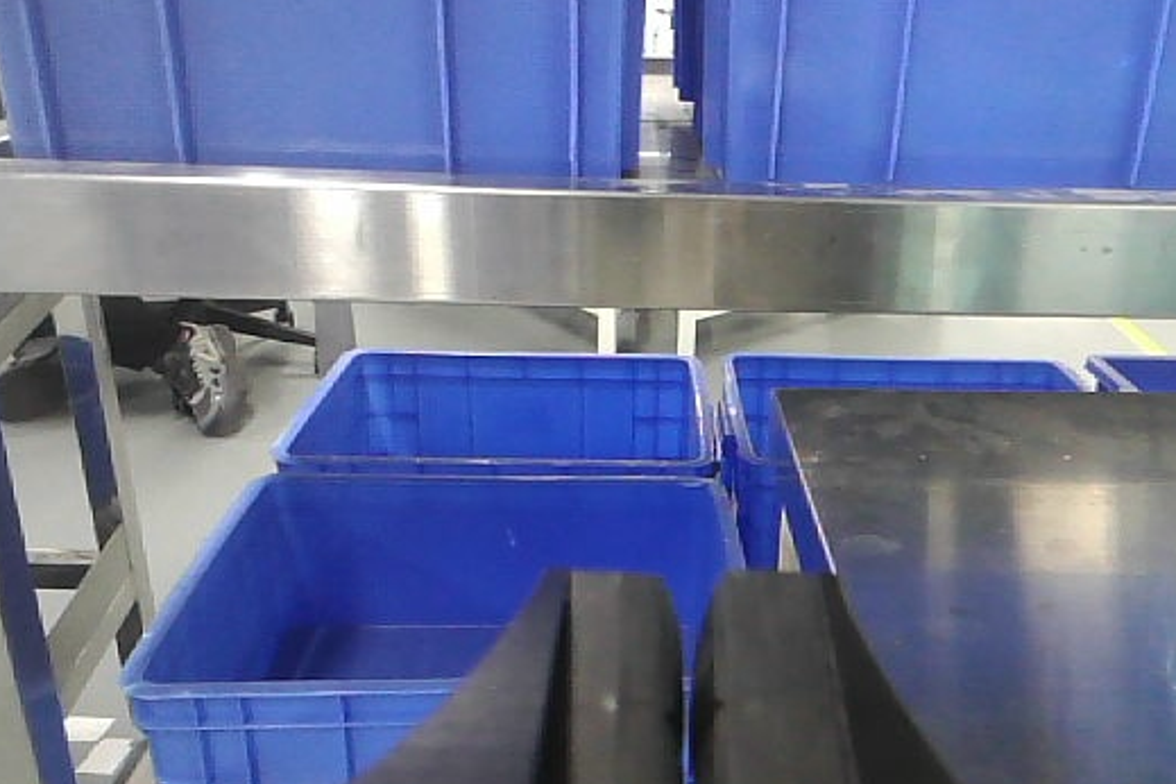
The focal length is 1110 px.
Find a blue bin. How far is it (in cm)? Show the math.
Position in the image: (529, 415)
Edges: (302, 412), (713, 417)
Apparent size = sqrt((713 - 302)**2 + (417 - 412)**2) = 411 px
Physical size ~ 45.7 cm
Depth = focal length * physical size / apparent size = 1110 * 45.7 / 411 = 123.4 cm
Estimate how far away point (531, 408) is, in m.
1.357
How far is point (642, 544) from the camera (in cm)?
107.9
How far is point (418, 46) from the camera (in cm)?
56.2
